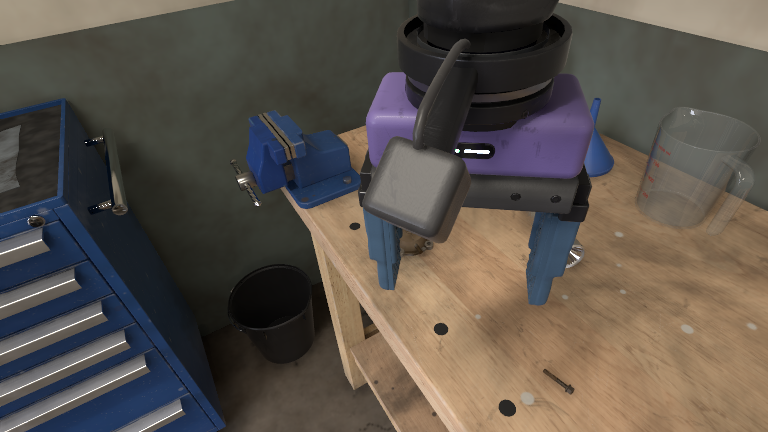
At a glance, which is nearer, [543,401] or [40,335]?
[543,401]

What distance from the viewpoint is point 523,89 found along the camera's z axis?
0.519ft

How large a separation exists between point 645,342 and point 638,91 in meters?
0.495

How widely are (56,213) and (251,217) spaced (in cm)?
75.0

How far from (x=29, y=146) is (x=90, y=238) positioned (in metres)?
0.277

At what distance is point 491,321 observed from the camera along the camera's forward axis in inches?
21.19

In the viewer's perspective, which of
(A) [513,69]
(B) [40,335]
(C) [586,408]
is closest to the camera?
(A) [513,69]

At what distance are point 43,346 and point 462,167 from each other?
0.926m

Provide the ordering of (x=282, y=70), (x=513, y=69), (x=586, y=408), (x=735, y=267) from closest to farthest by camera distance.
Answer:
1. (x=513, y=69)
2. (x=586, y=408)
3. (x=735, y=267)
4. (x=282, y=70)

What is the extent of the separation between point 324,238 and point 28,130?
2.326 ft

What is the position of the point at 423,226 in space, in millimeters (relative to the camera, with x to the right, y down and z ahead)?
(11, 3, 112)

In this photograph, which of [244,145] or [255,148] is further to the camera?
[244,145]

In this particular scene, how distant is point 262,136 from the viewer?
69.4 centimetres

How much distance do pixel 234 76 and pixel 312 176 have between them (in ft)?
1.864

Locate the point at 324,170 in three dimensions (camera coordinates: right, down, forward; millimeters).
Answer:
(-109, -84, 764)

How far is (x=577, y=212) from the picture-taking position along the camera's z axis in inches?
8.04

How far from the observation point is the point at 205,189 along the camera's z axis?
1.276 m

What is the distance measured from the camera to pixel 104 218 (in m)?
0.854

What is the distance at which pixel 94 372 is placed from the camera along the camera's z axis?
87.2 cm

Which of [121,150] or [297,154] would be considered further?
[121,150]

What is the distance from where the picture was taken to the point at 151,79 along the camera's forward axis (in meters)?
1.043

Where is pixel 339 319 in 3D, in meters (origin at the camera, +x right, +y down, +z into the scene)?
(-0.122, 0.284, 1.140)

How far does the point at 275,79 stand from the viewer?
1204mm
